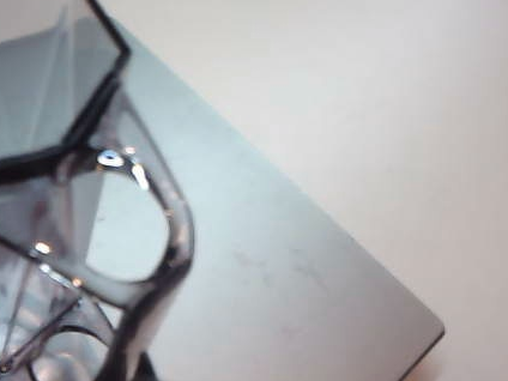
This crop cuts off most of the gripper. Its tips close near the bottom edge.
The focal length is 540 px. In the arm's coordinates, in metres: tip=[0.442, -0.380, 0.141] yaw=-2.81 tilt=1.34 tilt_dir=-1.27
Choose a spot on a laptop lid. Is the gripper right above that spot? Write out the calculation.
Laptop lid: at (295, 309)
Spot straight below the gripper: below the picture
Error right in the picture: about 0.061 m
Error up in the picture: about 0.066 m
Picture right, in the arm's axes = (cos(yaw), sin(yaw)) = (cos(-2.81), sin(-2.81)) = (-0.946, -0.326)
Picture up, in the arm's axes = (-sin(yaw), cos(yaw)) = (0.326, -0.946)
Move = error right * picture right + error up * picture up = 0.061 * (-0.946, -0.326) + 0.066 * (0.326, -0.946) = (-0.036, -0.082) m
New position = tip + move = (0.442, -0.380) + (-0.036, -0.082) = (0.406, -0.462) m
Length of the move = sqrt((-0.036)^2 + (-0.082)^2) = 0.090 m
Lined up (within 0.02 m)? 0.090 >= 0.02, so no
